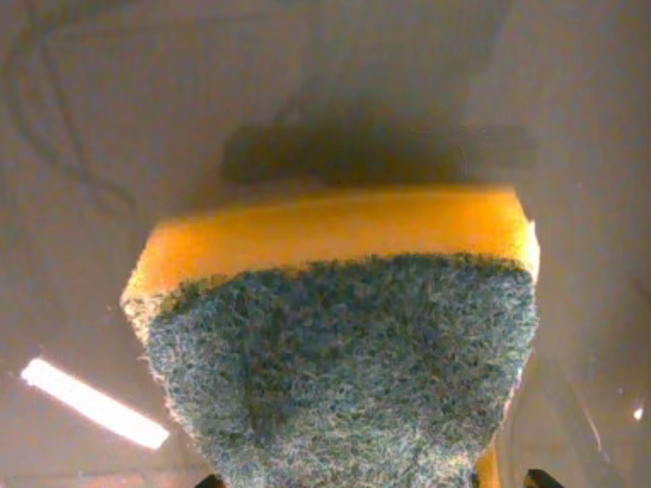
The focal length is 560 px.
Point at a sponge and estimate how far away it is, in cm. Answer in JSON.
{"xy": [331, 313], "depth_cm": 7.0}
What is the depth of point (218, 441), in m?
0.081
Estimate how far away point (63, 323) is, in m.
0.100
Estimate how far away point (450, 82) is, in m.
0.079
